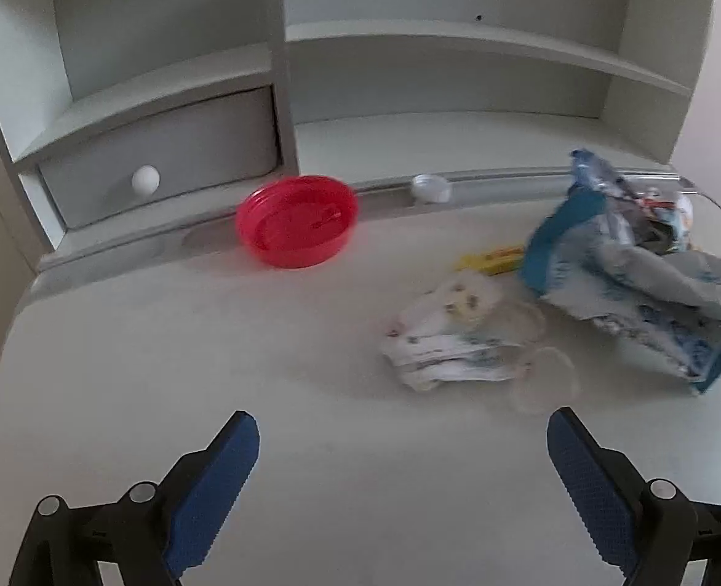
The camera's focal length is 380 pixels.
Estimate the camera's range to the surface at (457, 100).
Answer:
Close to 0.425 meters.
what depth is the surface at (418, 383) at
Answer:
Close to 0.176 meters.
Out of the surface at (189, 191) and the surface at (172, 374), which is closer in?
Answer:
The closer one is the surface at (172, 374).
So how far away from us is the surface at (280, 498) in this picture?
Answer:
0.146 meters from the camera.
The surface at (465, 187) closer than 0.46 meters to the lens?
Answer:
Yes.
